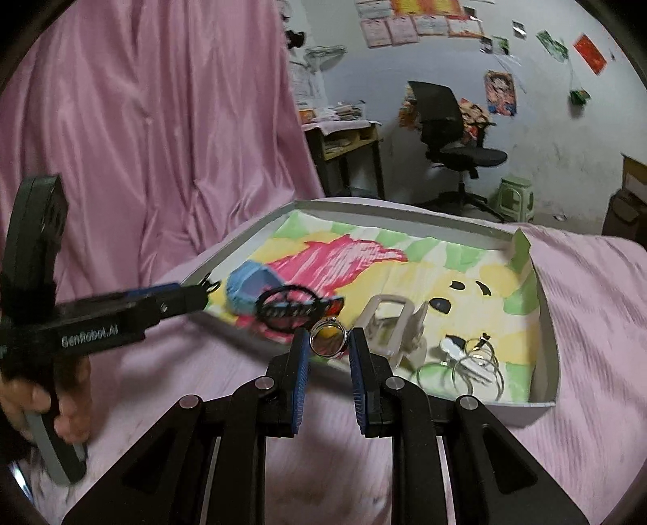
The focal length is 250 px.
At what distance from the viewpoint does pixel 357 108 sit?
144.5 centimetres

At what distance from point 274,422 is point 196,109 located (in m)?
0.939

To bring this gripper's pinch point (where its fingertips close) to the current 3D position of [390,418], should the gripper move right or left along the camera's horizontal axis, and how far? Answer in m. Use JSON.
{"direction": "right", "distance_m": 0.019}

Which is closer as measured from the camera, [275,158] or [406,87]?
[275,158]

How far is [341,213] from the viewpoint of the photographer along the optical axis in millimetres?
372

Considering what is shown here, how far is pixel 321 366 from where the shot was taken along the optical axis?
0.157 meters

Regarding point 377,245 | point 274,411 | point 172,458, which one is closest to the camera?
point 172,458

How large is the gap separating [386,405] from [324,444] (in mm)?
91

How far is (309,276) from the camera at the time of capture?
0.279 metres

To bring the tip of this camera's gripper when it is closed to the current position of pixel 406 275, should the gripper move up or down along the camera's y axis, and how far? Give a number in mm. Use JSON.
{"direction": "up", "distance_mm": 33}

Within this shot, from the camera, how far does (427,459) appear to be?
46 mm

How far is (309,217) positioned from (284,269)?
0.127 metres

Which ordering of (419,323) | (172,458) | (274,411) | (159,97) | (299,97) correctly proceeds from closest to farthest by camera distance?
(172,458), (274,411), (419,323), (159,97), (299,97)

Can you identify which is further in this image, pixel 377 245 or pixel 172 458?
pixel 377 245

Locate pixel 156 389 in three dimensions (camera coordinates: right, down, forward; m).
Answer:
(-0.149, 0.104, 0.164)

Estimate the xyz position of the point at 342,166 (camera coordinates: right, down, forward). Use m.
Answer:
(0.147, -0.890, 1.951)

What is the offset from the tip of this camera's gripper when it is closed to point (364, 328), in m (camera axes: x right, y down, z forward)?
(0.027, 0.003, 0.041)

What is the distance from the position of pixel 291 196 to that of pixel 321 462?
864 mm

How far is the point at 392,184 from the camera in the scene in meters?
1.912

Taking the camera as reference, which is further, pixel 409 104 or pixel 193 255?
pixel 409 104

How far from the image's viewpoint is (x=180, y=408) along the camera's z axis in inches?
2.42

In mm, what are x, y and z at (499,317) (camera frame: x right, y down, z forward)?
(168, 43, 194)

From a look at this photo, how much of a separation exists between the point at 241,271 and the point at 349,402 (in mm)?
149

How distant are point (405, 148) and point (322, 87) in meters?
0.834

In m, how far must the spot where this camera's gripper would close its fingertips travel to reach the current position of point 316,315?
0.073

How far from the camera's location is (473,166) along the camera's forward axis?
1134mm

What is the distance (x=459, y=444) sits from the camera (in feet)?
0.172
